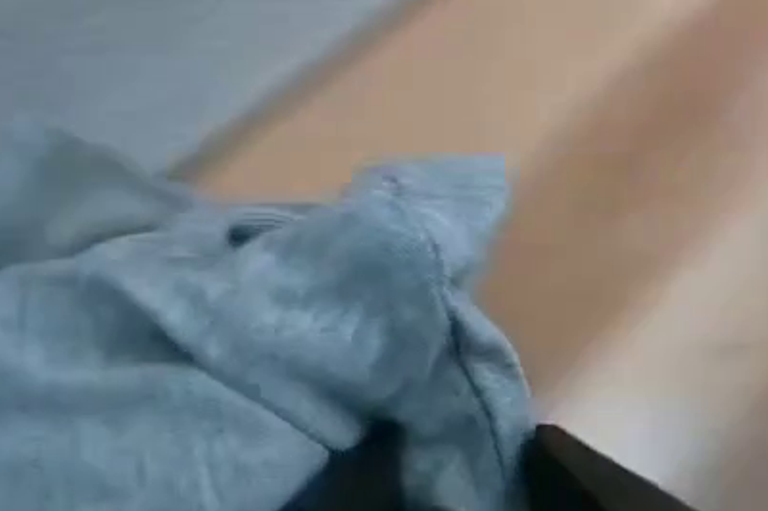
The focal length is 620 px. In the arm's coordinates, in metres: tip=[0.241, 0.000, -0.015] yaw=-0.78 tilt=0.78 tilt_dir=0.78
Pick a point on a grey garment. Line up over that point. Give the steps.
Grey garment: pixel (459, 413)
Where the gripper would land: (474, 457)
Error right in the picture: about -0.003 m
Error up in the picture: about 0.004 m
Picture right, in the arm's axes = (cos(yaw), sin(yaw)) = (cos(-0.78), sin(-0.78)) = (0.711, -0.703)
Picture up, in the arm's axes = (-sin(yaw), cos(yaw)) = (0.703, 0.711)
Move = error right * picture right + error up * picture up = -0.003 * (0.711, -0.703) + 0.004 * (0.703, 0.711) = (0.001, 0.005) m
Target = tip + move = (0.241, 0.000) + (0.001, 0.005) = (0.242, 0.005) m
Length of the move = sqrt(0.001^2 + 0.005^2) = 0.005 m
Lined up already (within 0.02 m)? 0.005 < 0.02, so yes
